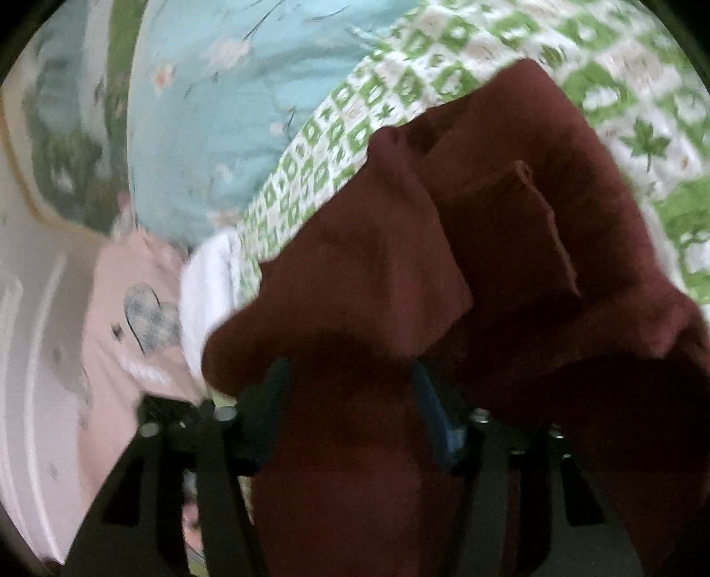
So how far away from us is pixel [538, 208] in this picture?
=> 8.0 centimeters or so.
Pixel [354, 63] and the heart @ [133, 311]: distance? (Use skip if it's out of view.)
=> My estimate is 76.5 centimeters.
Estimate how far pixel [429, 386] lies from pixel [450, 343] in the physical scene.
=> 2.6 centimeters or so.
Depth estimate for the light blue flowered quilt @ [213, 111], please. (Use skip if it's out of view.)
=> I'd say 33.0 centimeters.
